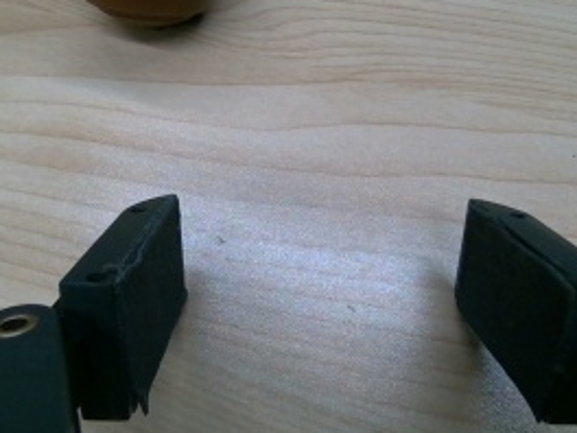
Question: Give me the direct distance from the wooden table at x=390, y=119 to the spot at x=167, y=252.
Options: 13.9 centimetres | 4.3 centimetres | 7.7 centimetres
Answer: 7.7 centimetres

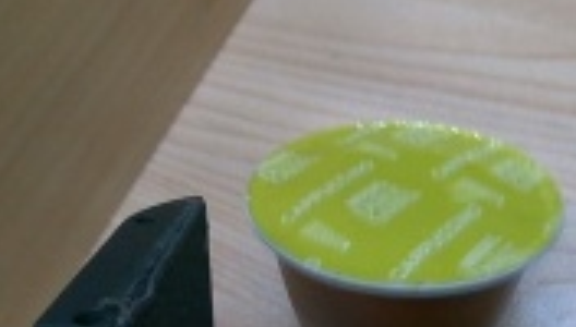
Question: Give me the direct distance from the yellow-lidded coffee capsule at x=404, y=243 to the spot at x=14, y=50.
Options: 4.4 centimetres | 2.4 centimetres | 8.0 centimetres
Answer: 8.0 centimetres

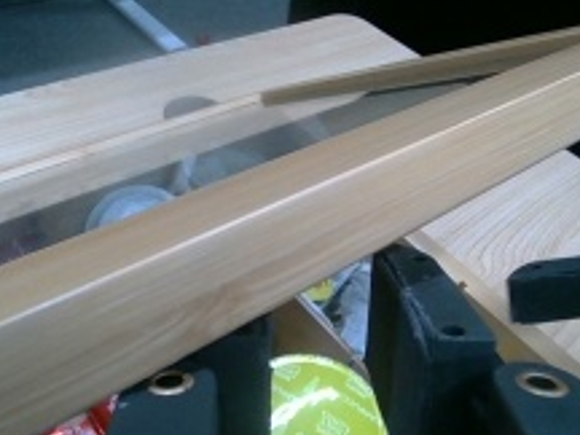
Question: Give me the direct distance from the spot at x=302, y=49 to the raised lid at x=232, y=245.
Options: 147.8 centimetres | 50.9 centimetres | 29.9 centimetres | 86.7 centimetres
Answer: 50.9 centimetres

